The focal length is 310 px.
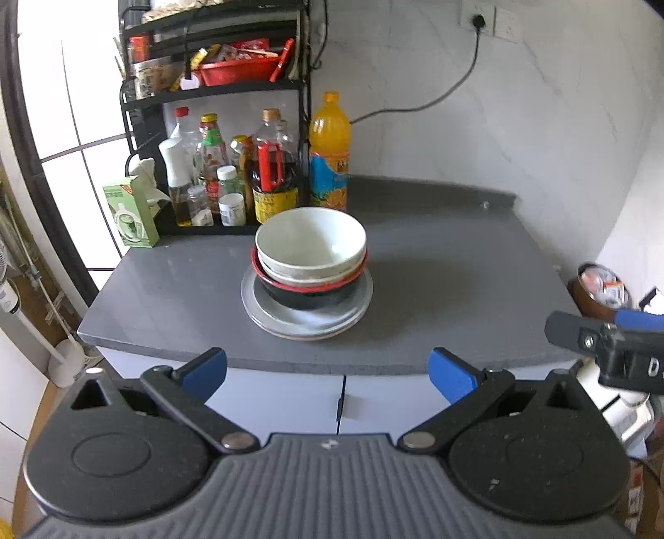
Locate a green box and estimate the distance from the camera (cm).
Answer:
(131,212), 56.2 cm

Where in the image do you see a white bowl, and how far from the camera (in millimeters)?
(311, 244), 501 millimeters

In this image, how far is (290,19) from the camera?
498 mm

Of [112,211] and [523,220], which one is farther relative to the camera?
[523,220]

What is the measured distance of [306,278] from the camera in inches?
15.55

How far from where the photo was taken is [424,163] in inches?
29.48

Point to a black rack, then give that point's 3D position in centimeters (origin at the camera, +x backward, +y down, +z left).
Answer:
[216, 90], at (-47.0, -35.1, 21.2)

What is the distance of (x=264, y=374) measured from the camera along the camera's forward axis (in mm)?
477

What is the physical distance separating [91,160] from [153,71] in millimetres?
484

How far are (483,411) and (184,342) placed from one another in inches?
18.69

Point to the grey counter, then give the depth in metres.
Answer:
(456,265), 0.601 metres

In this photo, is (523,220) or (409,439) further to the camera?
(523,220)

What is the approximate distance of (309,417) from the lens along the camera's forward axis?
58.4 centimetres

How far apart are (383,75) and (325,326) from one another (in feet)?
1.901

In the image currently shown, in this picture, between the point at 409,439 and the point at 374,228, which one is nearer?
the point at 409,439

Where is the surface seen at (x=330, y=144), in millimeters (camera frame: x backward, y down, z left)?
(-552, -257, -1)

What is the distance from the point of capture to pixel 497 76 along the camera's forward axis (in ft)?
1.840

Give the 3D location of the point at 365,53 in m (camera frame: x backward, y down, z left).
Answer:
(-0.564, -0.513, -0.081)

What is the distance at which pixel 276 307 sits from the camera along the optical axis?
17.57 inches

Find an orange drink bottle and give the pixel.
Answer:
[330, 153]

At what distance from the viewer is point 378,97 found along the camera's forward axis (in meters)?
0.638

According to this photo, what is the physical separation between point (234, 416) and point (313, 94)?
29.55 inches
